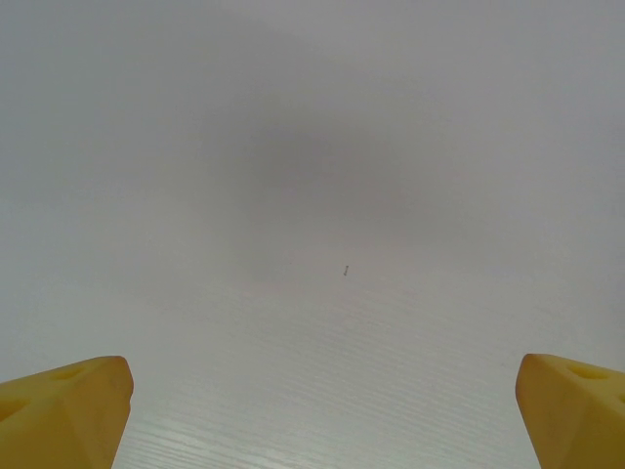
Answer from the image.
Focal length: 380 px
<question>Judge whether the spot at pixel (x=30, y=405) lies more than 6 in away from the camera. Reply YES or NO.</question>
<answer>NO</answer>
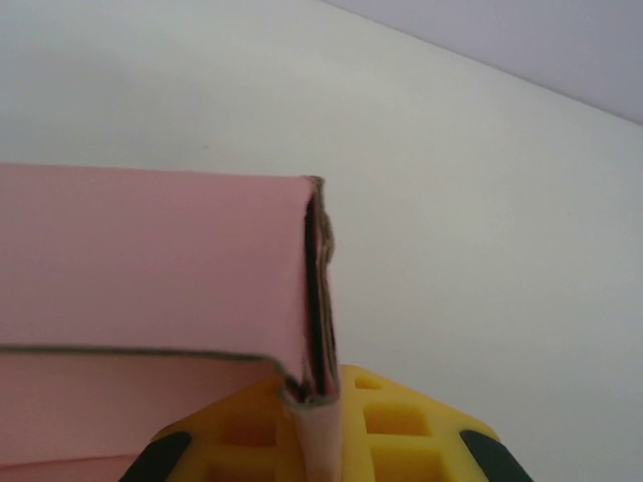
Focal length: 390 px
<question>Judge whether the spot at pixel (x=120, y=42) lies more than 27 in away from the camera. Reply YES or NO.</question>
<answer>NO</answer>
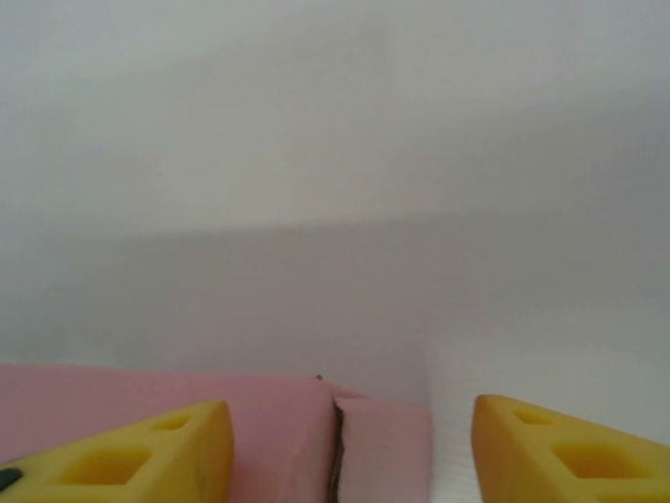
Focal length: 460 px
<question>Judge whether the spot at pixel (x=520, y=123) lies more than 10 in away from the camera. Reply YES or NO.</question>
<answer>NO</answer>
